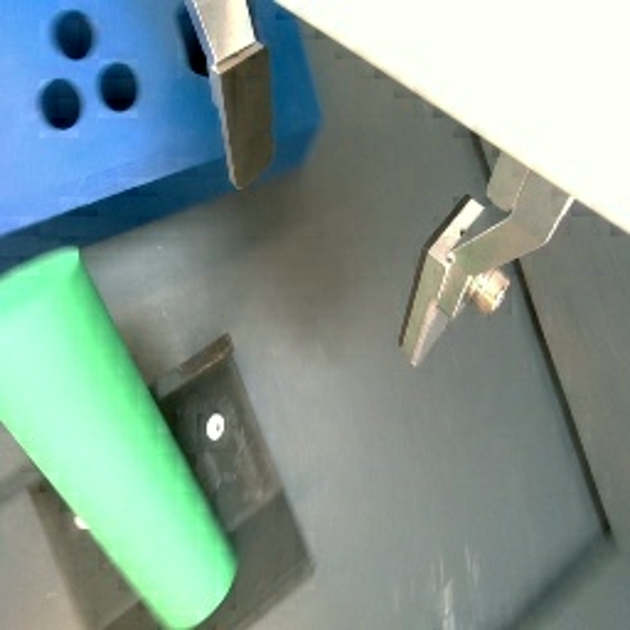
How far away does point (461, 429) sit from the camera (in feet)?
0.882

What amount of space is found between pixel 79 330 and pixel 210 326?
11.3 cm

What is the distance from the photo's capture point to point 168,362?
0.228m

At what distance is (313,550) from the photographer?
9.48 inches

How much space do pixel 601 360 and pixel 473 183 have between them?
0.128 m

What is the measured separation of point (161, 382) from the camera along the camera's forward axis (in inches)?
6.70

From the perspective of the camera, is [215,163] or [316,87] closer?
[215,163]

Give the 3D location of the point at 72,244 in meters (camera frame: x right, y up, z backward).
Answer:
(-0.130, 0.029, -0.210)

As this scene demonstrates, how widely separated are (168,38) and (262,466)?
181mm

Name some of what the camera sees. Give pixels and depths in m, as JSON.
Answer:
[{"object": "board", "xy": [111, 87], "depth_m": 0.193}]

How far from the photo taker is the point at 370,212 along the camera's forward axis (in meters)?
0.262

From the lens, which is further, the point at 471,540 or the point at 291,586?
the point at 471,540

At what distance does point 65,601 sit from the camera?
209mm

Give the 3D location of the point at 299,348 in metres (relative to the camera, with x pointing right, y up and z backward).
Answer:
(-0.006, -0.016, -0.246)

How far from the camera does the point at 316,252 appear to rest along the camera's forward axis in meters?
0.252

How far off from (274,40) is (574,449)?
30.0 centimetres

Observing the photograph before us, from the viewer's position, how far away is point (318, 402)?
24.7 centimetres

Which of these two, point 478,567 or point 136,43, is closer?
point 136,43
